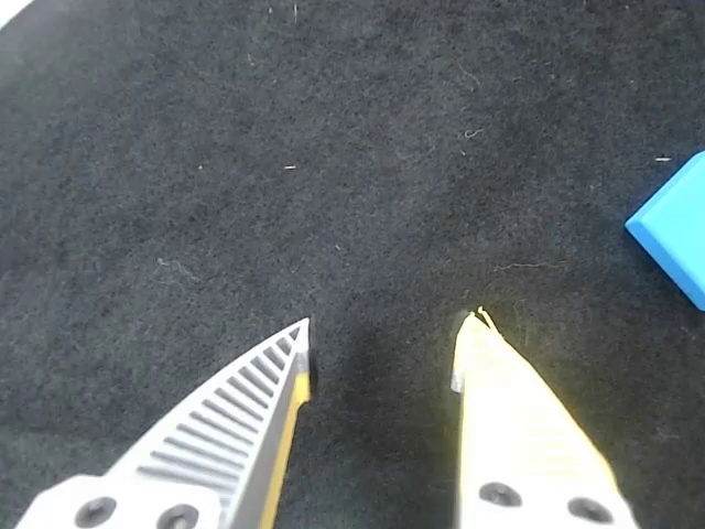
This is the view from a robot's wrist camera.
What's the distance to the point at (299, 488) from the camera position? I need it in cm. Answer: Depth: 14.0cm.
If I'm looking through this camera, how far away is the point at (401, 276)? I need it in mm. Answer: 148mm.
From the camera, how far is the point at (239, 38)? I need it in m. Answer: The camera is 0.158m from the point at (239, 38).
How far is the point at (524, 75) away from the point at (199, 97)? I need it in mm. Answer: Roughly 101mm in a straight line.
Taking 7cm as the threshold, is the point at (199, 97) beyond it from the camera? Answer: Yes.
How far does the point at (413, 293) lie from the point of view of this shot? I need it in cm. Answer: It's roughly 14.8cm from the lens.
